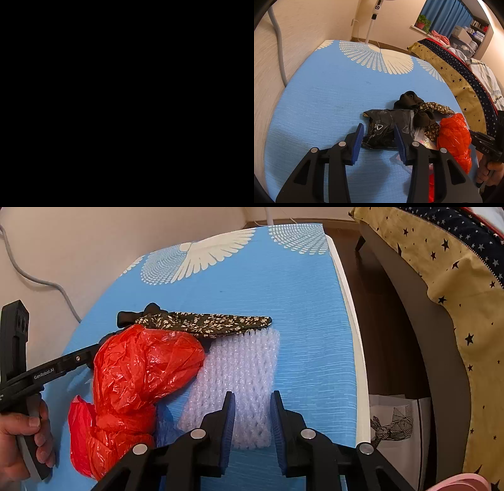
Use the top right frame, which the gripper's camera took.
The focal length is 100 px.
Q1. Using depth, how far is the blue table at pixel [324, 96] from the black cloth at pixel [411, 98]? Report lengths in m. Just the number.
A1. 0.140

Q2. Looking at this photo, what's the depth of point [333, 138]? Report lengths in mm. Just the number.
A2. 100

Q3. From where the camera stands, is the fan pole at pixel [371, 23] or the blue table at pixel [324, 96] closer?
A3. blue table

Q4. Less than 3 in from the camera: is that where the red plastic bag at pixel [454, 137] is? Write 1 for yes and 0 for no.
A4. 0

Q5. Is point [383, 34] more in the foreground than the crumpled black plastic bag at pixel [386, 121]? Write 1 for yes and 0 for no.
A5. 0

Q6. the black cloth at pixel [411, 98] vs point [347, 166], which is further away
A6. black cloth at pixel [411, 98]

